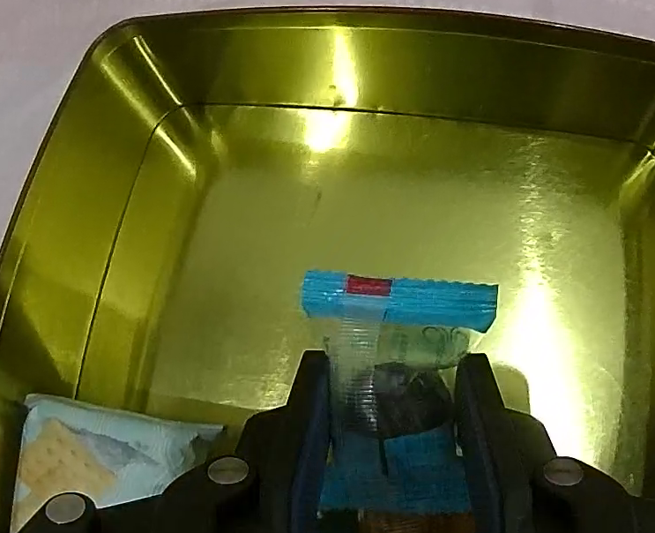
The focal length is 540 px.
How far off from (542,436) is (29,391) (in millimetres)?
126

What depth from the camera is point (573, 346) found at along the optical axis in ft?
0.43

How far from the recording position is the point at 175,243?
0.16 meters

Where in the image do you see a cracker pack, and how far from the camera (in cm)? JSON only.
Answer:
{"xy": [84, 454], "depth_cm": 11.8}

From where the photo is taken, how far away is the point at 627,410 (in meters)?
0.12

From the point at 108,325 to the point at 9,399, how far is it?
41mm

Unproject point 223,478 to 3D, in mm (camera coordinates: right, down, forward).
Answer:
(-17, 34, 81)

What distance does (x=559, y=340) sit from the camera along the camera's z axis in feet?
0.43

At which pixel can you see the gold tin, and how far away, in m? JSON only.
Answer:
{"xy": [107, 195], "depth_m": 0.153}

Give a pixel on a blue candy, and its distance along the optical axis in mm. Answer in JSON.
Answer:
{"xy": [398, 336], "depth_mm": 117}

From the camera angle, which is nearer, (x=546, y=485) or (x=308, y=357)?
(x=546, y=485)

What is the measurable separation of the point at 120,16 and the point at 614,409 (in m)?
0.23

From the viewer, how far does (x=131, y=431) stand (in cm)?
11.8

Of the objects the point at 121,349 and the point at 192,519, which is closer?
the point at 192,519

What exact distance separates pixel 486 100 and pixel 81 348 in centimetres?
13.7

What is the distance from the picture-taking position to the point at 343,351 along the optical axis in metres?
0.12

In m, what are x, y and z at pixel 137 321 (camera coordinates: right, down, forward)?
(-0.057, 0.017, 0.156)

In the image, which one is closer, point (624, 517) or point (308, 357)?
point (624, 517)

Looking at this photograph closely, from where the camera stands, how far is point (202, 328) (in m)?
0.15

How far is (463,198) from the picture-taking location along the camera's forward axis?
0.15 meters
